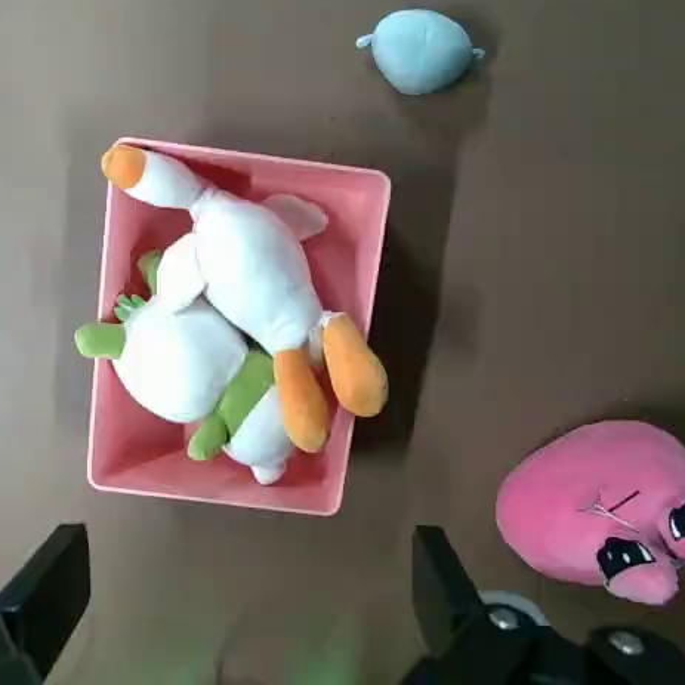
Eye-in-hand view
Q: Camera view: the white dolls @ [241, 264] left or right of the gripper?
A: left
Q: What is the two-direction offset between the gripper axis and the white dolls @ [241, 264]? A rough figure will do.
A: left 3 cm, then up 7 cm
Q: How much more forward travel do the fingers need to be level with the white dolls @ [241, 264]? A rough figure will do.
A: 34 cm
